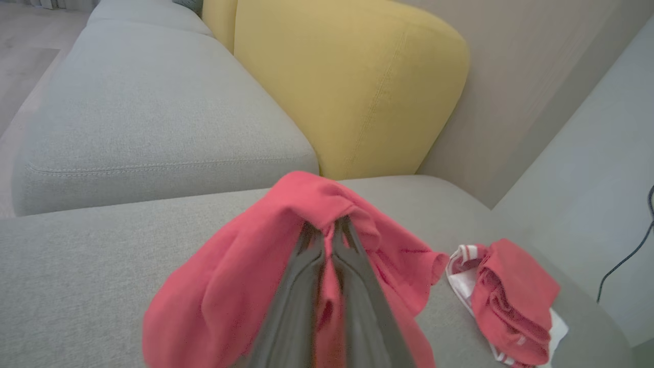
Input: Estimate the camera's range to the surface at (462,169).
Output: 69.8 cm
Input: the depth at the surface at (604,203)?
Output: 63.4 cm
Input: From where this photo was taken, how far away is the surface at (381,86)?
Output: 51.4 cm
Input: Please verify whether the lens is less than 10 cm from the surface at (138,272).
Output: no
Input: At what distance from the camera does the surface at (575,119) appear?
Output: 66.8 cm
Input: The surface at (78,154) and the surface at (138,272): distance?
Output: 29.0 cm
